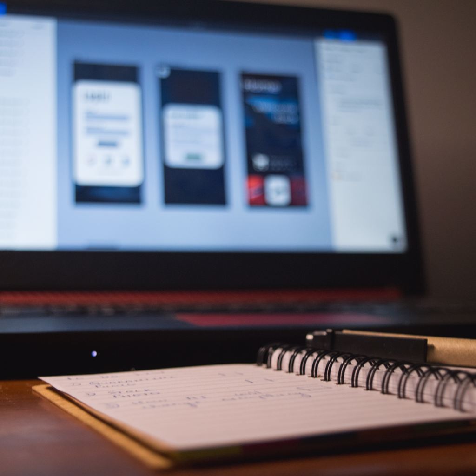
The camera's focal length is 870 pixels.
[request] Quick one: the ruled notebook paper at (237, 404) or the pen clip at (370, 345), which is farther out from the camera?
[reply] The pen clip, it's more distant.
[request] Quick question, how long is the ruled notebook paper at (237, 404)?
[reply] My estimate is 12.2 centimetres.
